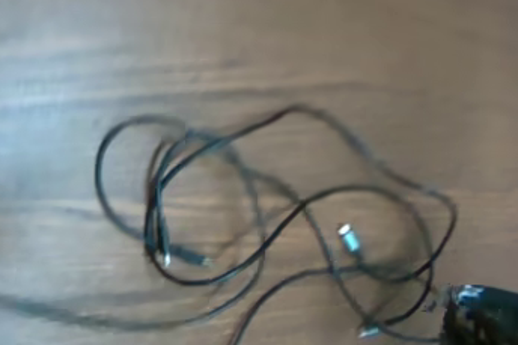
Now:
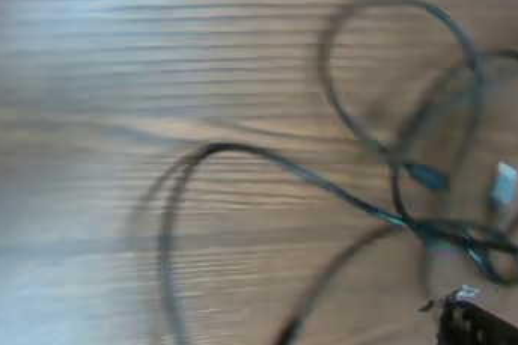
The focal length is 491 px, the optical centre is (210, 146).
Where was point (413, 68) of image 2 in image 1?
[288, 149]
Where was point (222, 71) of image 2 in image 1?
[144, 161]
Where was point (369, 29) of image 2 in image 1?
[250, 123]
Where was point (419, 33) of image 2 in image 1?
[288, 123]
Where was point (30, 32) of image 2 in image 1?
[1, 142]
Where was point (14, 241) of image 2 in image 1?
out of view
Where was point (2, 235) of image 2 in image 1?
out of view
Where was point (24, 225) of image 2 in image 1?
out of view
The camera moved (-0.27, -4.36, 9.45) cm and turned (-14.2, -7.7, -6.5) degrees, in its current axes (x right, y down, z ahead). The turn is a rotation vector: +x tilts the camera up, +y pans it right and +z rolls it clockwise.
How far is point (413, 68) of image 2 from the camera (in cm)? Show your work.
In image 1: (288, 149)
Lens distortion: small
With the camera's turn undone = (288, 149) rotated by (14.2, 7.7, 6.5) degrees = (367, 37)
Shift in x = 367 - 413 = -46 px
Pixels from centre = 367 - 210 = 157 px
Depth = (focal length · move right - pixels from centre · move ahead) / shift = (491 · (-0.27) - 157 · 9.45) / (-46) = (-132.57 - 1483.65) / (-46) = -1616.22 / (-46) = 35.1 cm
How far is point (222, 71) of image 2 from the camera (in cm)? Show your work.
In image 1: (144, 161)
Lens distortion: small
With the camera's turn undone = (144, 161) rotated by (14.2, 7.7, 6.5) degrees = (215, 34)
Shift in y = 34 - 71 = -37 px
Pixels from centre = 34 - 146 = -112 px
Depth = (focal length · move down - pixels from centre · move ahead) / shift = (491 · (-4.36) - (-112) · 9.45) / (-37) = (-2140.76 - (-1058.4)) / (-37) = -1082.36 / (-37) = 29.3 cm
